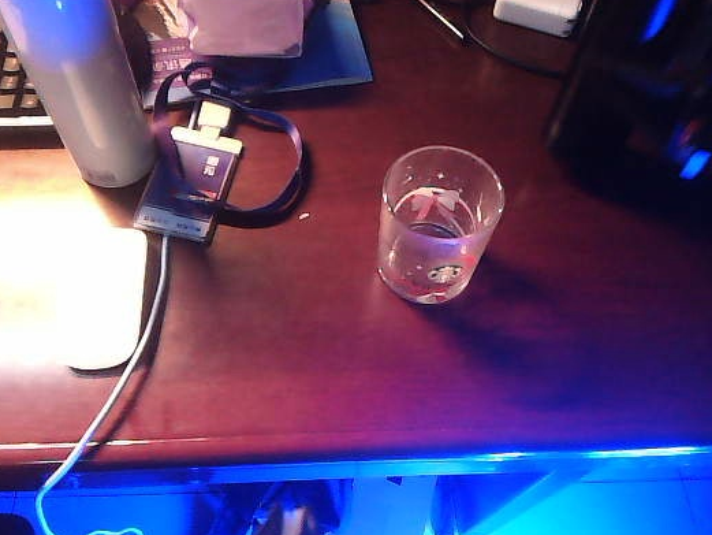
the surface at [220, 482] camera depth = 17.0 in
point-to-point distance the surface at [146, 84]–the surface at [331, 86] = 6.5 in
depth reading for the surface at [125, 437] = 16.0 in
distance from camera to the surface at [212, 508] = 45.4 in
